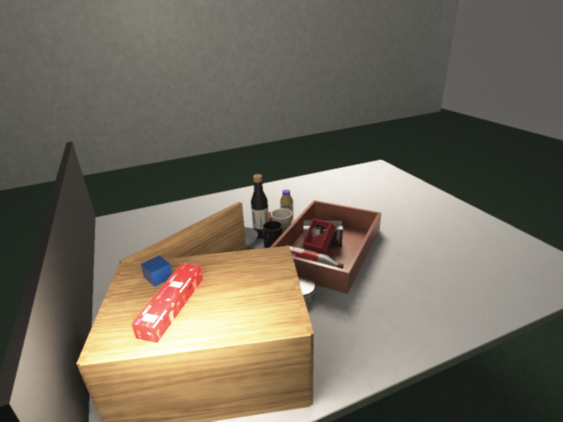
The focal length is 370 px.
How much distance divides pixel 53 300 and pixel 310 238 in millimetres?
763

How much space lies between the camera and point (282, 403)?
748mm

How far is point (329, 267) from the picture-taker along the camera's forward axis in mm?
1052

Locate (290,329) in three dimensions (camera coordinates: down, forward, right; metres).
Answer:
(0.217, 0.683, 0.017)

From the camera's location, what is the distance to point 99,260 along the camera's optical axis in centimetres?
125.1

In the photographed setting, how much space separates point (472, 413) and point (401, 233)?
2.960 feet

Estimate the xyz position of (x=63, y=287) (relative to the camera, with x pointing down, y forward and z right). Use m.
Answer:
(0.163, 0.799, -0.467)

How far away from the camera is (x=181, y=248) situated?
1013 mm

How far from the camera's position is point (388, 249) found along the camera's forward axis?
1253 mm

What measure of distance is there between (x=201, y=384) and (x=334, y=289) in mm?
500

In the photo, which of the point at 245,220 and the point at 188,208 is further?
the point at 188,208

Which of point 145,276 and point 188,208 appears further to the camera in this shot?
point 188,208

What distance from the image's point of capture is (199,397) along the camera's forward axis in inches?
27.78

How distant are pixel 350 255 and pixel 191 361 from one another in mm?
695

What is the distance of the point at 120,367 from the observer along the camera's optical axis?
0.64m

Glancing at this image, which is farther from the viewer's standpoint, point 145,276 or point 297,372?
point 145,276

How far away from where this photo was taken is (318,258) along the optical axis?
1.12 metres

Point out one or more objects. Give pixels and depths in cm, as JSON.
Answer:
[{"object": "mug", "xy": [271, 235], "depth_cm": 122.6}, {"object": "bottle", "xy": [259, 206], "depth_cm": 127.6}, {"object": "box", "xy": [167, 303], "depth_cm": 69.8}, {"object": "block", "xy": [157, 271], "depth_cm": 79.3}]
